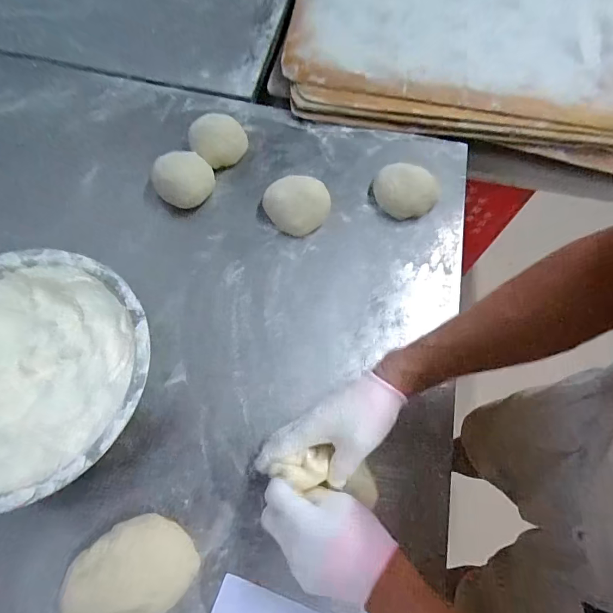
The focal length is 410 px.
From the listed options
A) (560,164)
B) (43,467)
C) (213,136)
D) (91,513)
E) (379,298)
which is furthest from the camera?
(560,164)

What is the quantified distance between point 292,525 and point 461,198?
571mm

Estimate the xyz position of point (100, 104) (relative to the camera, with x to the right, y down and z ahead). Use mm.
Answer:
(-377, -370, 754)

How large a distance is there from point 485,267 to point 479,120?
597 mm

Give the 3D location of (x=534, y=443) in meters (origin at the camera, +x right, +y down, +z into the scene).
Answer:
(0.355, 0.214, 0.639)

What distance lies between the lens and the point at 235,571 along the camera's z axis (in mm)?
457

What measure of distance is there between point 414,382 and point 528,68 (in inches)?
31.64

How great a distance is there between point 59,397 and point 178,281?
21.1 centimetres

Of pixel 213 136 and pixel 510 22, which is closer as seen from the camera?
pixel 213 136

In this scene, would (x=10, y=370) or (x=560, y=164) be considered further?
(x=560, y=164)

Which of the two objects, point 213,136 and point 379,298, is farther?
point 213,136

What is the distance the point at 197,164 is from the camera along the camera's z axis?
2.174ft

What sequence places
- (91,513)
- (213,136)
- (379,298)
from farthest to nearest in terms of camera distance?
(213,136) → (379,298) → (91,513)

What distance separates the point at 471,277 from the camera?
1252 mm

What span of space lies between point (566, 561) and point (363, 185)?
0.602 meters

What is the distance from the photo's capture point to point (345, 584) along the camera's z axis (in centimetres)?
38.0

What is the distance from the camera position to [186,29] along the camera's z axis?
81.5 centimetres

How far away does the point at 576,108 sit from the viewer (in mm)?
739

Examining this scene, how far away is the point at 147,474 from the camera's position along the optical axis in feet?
1.616

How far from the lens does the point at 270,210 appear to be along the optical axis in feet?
2.071

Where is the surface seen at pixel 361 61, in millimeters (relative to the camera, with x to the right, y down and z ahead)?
(111, -494, 828)

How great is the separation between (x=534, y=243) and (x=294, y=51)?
0.829 meters

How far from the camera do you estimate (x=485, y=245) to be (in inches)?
46.35
